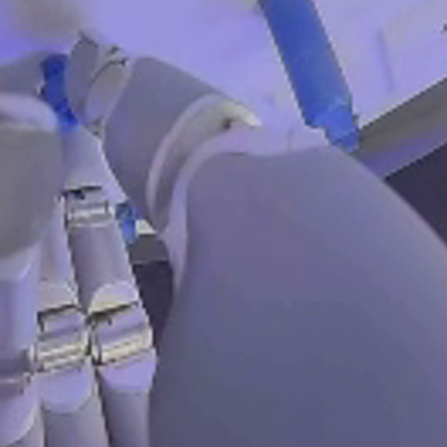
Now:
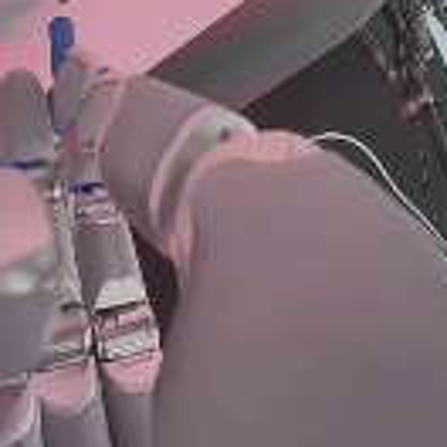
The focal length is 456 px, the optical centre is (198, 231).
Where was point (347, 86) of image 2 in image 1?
out of view
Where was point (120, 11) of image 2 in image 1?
out of view
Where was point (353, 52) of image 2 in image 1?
out of view
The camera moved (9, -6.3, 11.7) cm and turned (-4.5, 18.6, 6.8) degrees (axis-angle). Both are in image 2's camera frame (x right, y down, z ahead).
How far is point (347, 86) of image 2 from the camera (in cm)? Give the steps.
In image 1: out of view, so can't triangulate
Estimated depth ≈ 66.7 cm
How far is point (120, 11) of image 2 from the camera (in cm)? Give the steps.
In image 1: out of view, so can't triangulate
Estimated depth ≈ 17.1 cm
